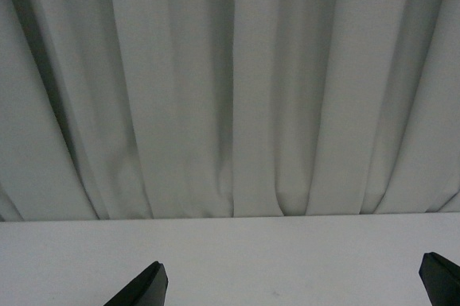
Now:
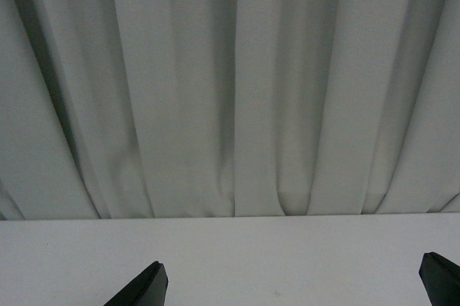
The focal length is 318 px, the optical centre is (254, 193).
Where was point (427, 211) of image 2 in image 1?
[426, 210]
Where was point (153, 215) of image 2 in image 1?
[151, 216]
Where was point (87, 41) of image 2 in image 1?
[85, 43]
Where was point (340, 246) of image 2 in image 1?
[339, 246]
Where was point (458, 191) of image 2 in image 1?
[457, 191]
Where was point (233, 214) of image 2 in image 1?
[232, 215]
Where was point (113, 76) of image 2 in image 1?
[111, 77]
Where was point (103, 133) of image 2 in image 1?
[101, 134]
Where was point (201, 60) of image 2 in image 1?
[199, 60]
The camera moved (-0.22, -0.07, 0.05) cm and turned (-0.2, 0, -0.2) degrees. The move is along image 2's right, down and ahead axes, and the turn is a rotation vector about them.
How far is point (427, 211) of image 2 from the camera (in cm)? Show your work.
In image 1: (426, 210)
Lens distortion: small
Without the rotation = (426, 210) rotated by (0.2, 0, 0.2) degrees = (426, 209)
Disparity in y = 209 - 211 = -2 px, too small to triangulate
Depth: about 58.0 cm
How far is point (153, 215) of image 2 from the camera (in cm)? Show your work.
In image 1: (151, 216)
Lens distortion: small
Without the rotation = (151, 216) rotated by (0.2, 0, 0.2) degrees = (151, 215)
Disparity in x = 151 - 153 = -2 px, too small to triangulate
Depth: about 58.2 cm
